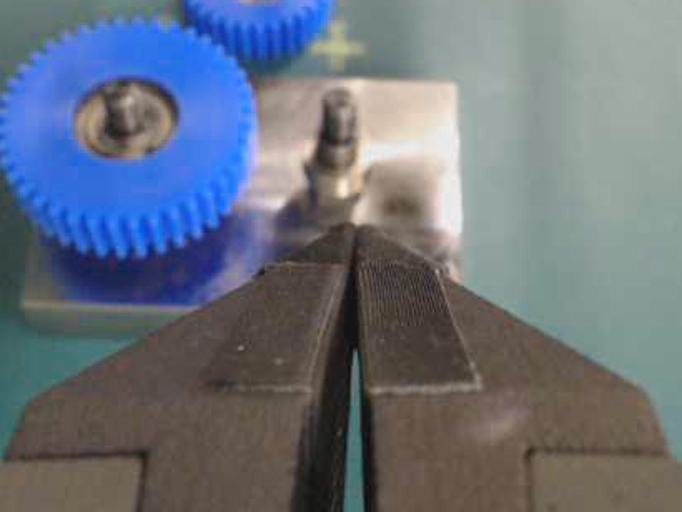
i need the depth for the surface at (659, 155)
Answer in a sentence. That's 41.7 cm.
Tell me how far into the scene the surface at (652, 336) sits, measured from the camera. Tell me briefly. Approximately 38.0 cm.
depth of the surface at (195, 44)
Tell me briefly. 35.5 cm, roughly.
Please determine how far apart the surface at (674, 296) and the surface at (659, 155) are. Tell me briefly. ~6.3 cm
Please tell me the depth of the surface at (674, 296) as seen from the camera. Tell me briefly. About 38.7 cm from the camera.
Length of the straight line joining the surface at (652, 336) and the surface at (195, 44)? Answer in a sentence. That's roughly 19.2 cm.
